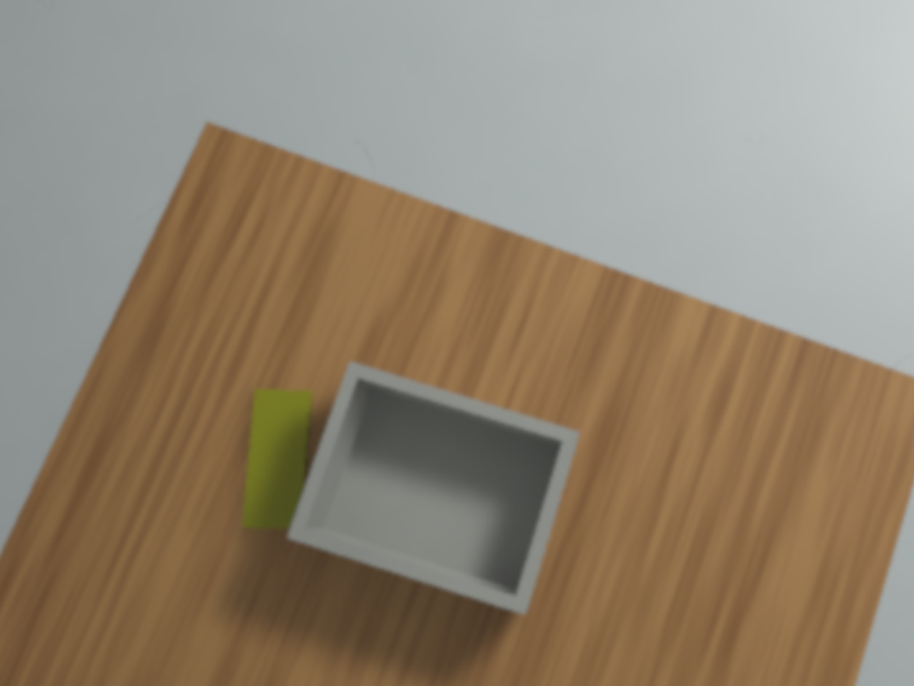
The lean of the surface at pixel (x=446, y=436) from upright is 90°.
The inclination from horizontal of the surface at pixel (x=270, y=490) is 0°.
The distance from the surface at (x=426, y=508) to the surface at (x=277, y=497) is 7 centimeters.
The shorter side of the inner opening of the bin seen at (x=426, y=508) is 6 centimeters.
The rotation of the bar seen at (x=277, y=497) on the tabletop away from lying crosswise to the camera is 87°.
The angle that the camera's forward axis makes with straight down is 11°.
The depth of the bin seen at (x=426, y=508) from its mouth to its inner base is 4 centimeters.
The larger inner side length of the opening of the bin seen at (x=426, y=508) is 9 centimeters.
